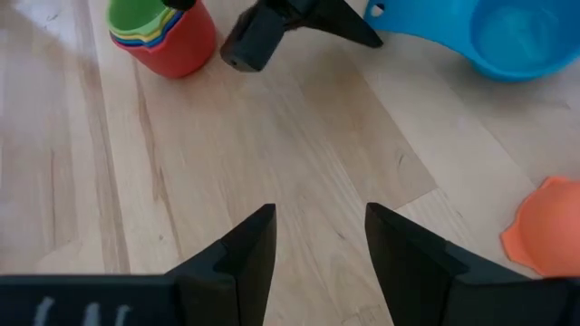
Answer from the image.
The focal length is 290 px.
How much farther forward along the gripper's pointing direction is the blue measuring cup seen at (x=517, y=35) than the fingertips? 11.6 cm
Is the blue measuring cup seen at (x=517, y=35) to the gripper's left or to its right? Right
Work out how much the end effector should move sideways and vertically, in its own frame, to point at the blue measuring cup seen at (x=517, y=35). 14.0 cm right, 6.8 cm up
